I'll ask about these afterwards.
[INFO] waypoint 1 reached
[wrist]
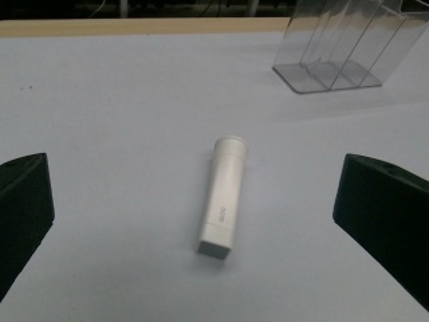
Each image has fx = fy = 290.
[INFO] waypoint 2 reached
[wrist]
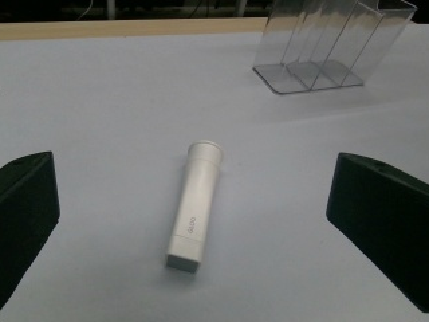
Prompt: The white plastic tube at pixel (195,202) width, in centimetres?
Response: Best guess: 1.9 cm.

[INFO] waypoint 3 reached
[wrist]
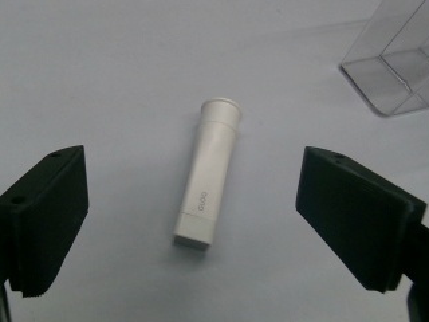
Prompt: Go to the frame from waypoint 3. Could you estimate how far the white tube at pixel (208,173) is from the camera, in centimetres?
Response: I'd say 15.6 cm.

